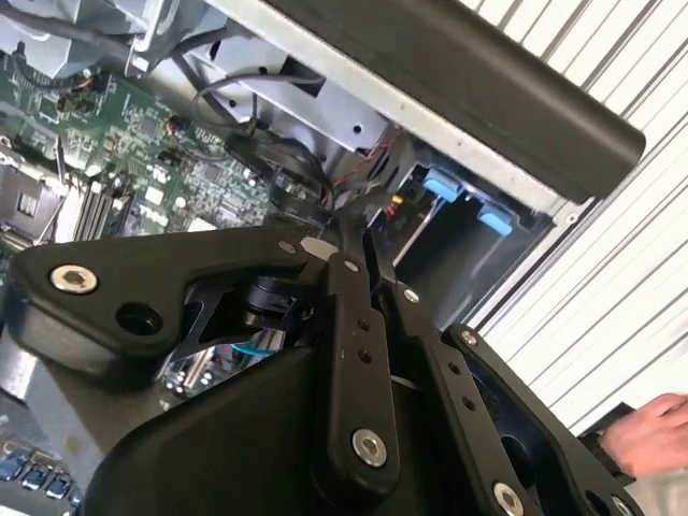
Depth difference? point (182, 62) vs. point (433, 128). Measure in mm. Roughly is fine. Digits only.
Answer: 143
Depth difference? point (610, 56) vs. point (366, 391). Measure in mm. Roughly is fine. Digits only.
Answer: 221
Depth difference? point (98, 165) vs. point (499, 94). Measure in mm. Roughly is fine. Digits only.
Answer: 189
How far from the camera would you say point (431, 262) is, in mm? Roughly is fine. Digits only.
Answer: 296
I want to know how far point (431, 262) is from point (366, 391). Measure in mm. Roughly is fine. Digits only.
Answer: 226
